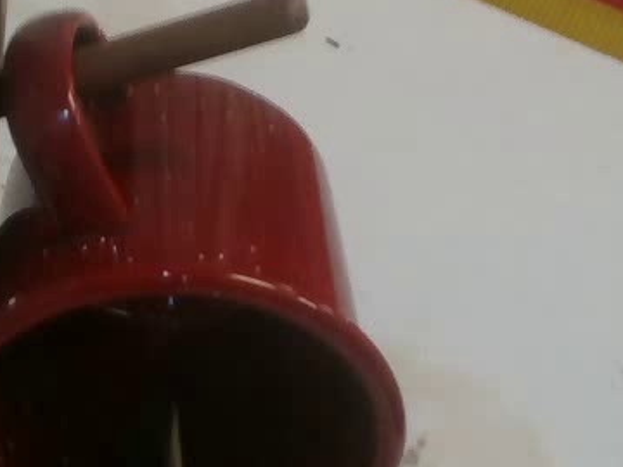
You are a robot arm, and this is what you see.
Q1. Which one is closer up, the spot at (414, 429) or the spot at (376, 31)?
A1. the spot at (414, 429)

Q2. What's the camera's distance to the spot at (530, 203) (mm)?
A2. 458mm

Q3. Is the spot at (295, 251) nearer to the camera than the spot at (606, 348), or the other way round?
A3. the spot at (295, 251)

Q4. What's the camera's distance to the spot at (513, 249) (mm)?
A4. 433mm

